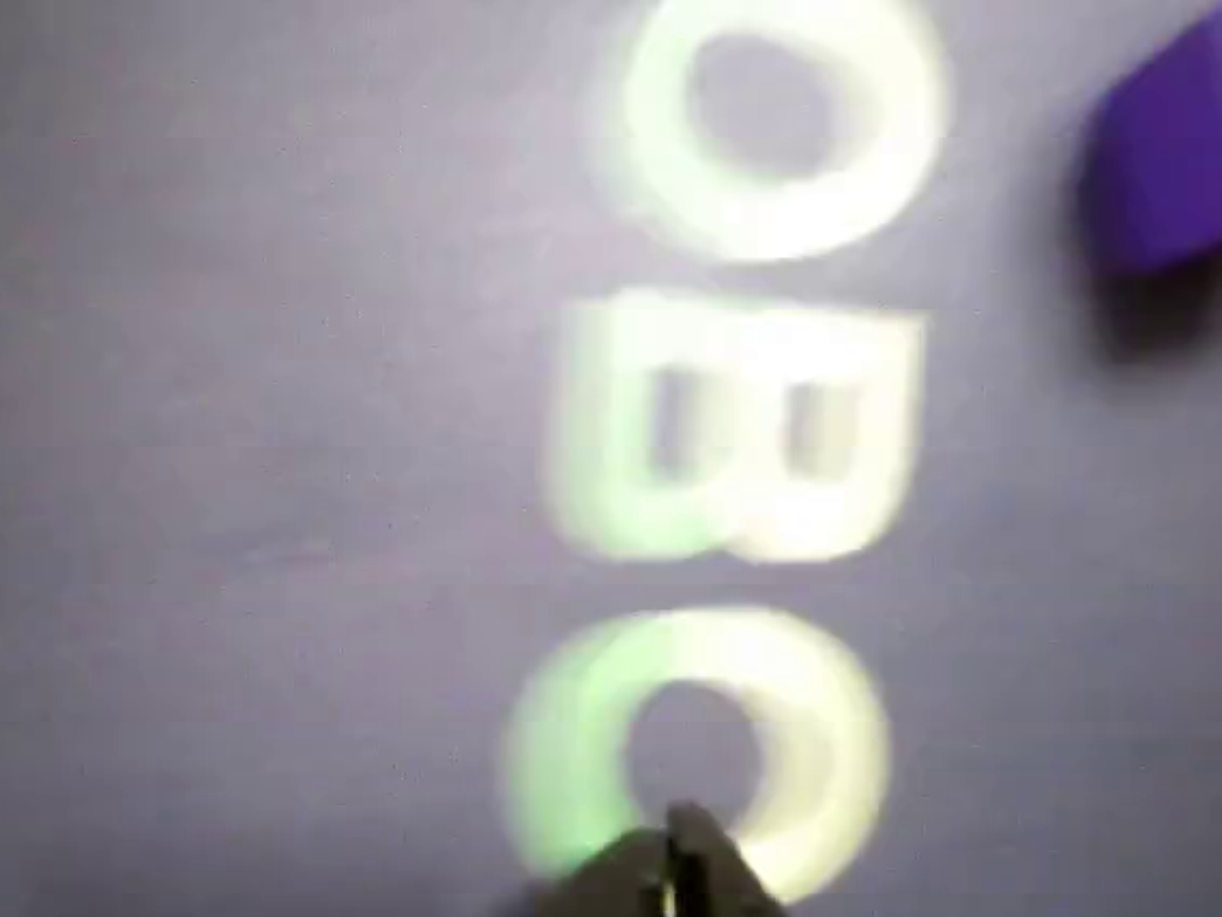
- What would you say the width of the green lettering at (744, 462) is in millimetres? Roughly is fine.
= 39
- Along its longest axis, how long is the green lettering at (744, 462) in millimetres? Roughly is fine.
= 58
